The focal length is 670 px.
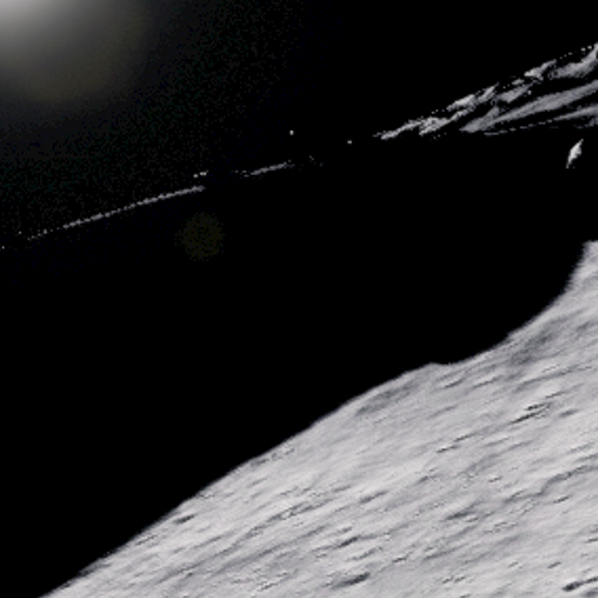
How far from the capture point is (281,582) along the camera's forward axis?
67.1 ft

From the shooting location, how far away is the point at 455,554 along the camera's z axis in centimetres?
1786

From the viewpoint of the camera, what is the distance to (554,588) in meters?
14.8

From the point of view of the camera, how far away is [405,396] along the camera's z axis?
34719 mm

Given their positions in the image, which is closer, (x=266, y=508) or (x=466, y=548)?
(x=466, y=548)

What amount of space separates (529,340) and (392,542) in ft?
63.3

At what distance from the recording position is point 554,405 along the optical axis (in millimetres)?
26216

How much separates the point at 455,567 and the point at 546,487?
170 inches

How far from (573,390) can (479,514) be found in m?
9.61

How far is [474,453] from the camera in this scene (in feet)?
80.1

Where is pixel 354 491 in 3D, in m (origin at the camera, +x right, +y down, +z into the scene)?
(2.03, 7.42, 25.37)

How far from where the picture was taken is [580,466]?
20361mm

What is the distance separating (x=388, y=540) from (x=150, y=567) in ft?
39.5

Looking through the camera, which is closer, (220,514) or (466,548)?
(466,548)

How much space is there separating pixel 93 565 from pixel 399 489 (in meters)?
16.0

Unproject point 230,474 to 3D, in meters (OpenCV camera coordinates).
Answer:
(-3.63, 9.25, 34.29)

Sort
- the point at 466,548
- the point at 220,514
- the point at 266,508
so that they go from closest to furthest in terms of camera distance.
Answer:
the point at 466,548
the point at 266,508
the point at 220,514

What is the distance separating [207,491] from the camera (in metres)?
33.5

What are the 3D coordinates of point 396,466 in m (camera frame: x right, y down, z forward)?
(3.73, 6.65, 26.24)

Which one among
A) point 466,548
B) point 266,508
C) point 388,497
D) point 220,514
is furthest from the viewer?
point 220,514

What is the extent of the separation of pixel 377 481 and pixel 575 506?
872cm

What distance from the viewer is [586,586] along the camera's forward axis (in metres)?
14.4
